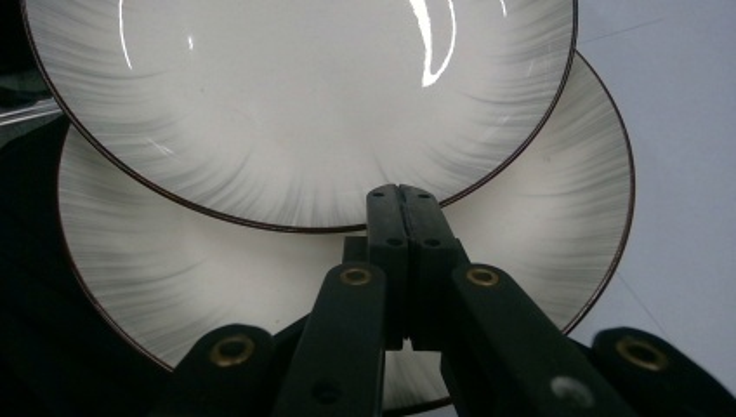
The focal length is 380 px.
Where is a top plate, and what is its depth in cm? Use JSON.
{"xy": [266, 106], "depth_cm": 16.3}
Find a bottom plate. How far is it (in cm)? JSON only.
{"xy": [183, 273], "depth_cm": 12.6}
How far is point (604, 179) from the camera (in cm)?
11.9
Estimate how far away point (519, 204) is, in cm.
13.8
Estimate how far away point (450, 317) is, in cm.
7.2
